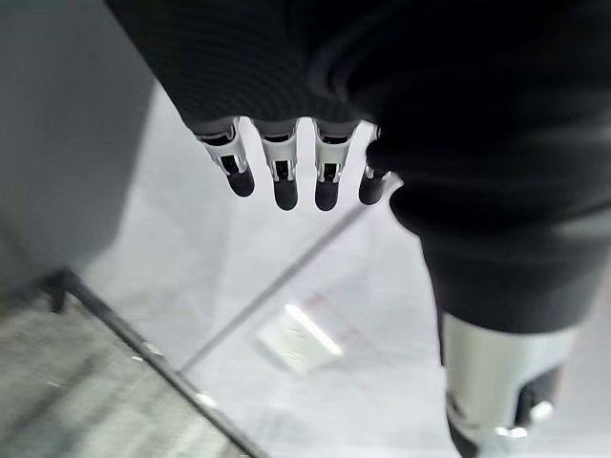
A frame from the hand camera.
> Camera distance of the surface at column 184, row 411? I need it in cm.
61.0 cm
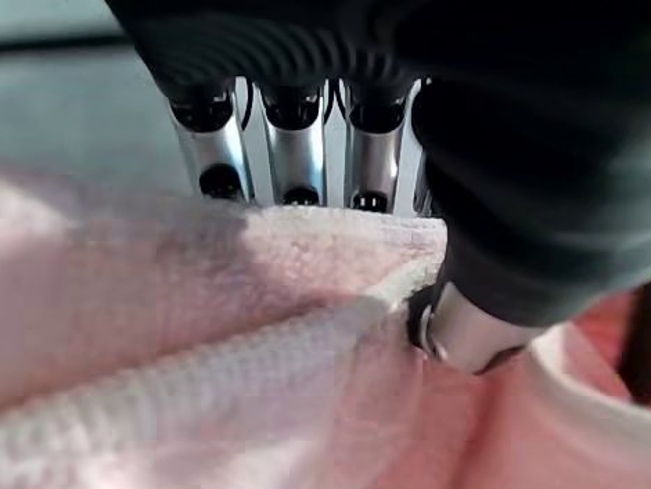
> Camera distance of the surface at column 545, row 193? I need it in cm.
6.5 cm
